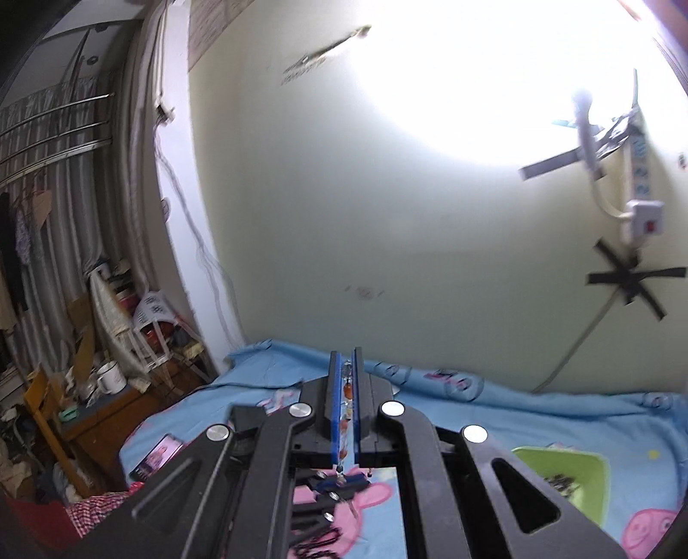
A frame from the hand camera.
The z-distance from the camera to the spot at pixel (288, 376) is 25.4 inches.
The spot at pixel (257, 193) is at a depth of 23.3 inches.
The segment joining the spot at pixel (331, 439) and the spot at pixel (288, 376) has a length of 24.3 inches.
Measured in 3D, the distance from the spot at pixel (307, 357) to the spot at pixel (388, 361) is 8.8 inches.
